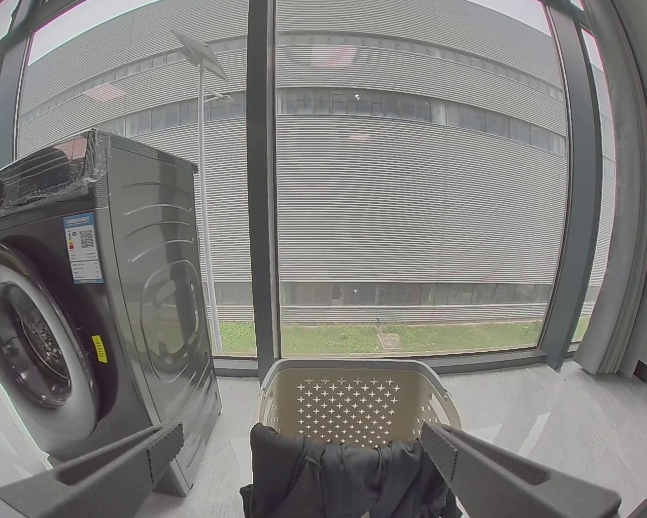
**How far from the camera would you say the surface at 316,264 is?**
~39.7 inches

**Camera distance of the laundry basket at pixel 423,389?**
~21.1 inches

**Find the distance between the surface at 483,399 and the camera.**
~34.5 inches

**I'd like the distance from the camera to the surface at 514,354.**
~44.1 inches

